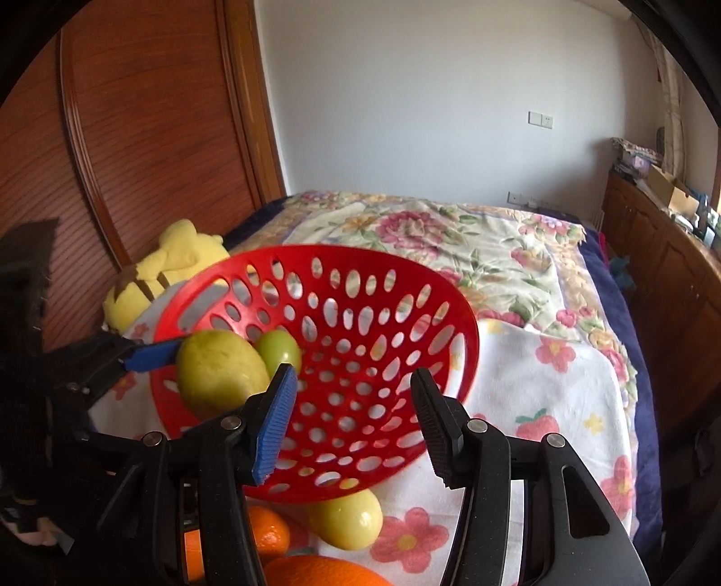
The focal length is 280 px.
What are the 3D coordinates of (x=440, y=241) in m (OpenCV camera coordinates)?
(0.312, -0.201, 0.942)

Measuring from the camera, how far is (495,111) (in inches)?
50.99

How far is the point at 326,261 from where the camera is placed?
0.285 meters

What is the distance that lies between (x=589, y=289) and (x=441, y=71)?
1.522m

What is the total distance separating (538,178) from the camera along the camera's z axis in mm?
1461

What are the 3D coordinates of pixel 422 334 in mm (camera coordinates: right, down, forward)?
(58, 30, 229)

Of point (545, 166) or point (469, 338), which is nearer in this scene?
point (469, 338)

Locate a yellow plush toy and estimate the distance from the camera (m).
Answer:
(167,266), 0.583 m

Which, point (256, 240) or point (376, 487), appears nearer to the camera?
point (376, 487)

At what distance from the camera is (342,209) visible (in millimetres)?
1155

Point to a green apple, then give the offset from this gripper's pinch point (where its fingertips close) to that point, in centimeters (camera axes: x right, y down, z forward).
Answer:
[278,350], offset (-6.7, 0.9, 10.9)

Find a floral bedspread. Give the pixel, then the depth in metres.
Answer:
[496,253], 0.864 metres

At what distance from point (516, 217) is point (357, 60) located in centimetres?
145.4

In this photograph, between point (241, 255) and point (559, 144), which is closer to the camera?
point (241, 255)

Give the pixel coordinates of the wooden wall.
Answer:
(135, 135)

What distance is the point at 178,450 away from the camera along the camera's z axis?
0.064m

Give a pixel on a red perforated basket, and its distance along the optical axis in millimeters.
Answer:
[433,289], 222 millimeters

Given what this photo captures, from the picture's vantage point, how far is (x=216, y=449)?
6.3cm

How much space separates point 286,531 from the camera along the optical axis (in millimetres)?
137

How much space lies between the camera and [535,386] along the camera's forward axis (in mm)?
224

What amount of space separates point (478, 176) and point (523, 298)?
4.396 ft

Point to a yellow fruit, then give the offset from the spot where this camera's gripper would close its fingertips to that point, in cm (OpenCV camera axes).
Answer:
[349, 523], offset (-0.3, 10.2, 0.1)

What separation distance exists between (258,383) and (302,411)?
10.1cm
